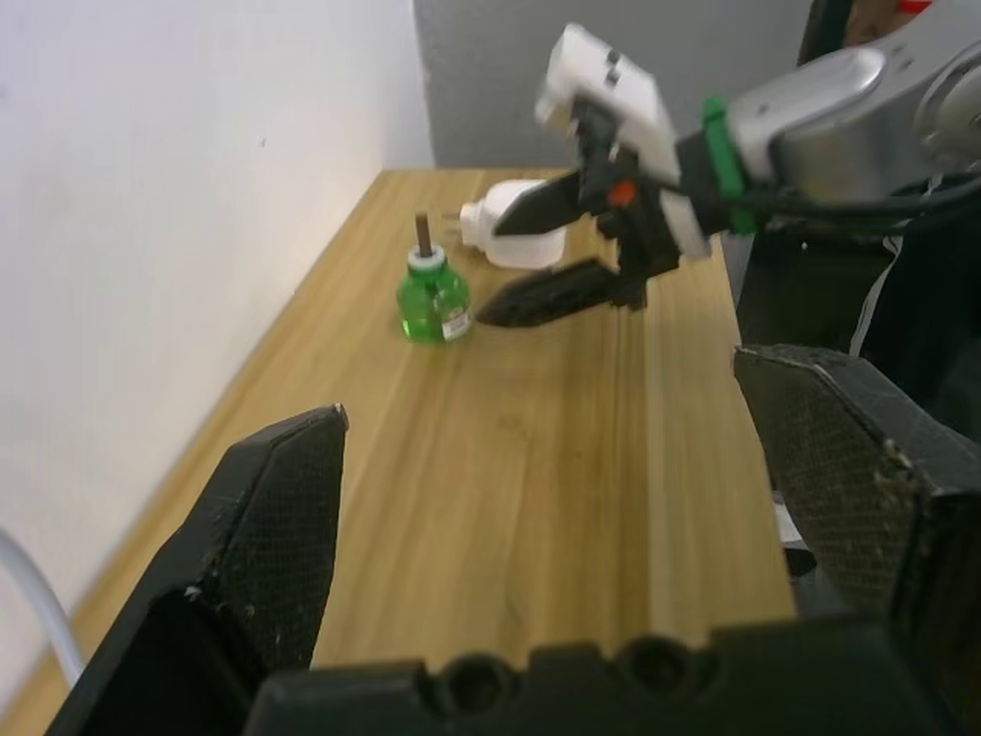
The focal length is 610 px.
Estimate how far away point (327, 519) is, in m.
0.090
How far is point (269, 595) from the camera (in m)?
0.070
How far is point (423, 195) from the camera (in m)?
0.547
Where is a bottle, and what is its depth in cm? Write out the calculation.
Pixel: (434, 292)
Edge pixels: (404, 280), (460, 277)
Size in pixels = sqrt((460 - 404)**2 + (280 - 277)**2) = 56 px
True size ~ 3.4 cm
Distance = focal length * true size / size in pixels = 610 * 3.4 / 56 = 37.0 cm
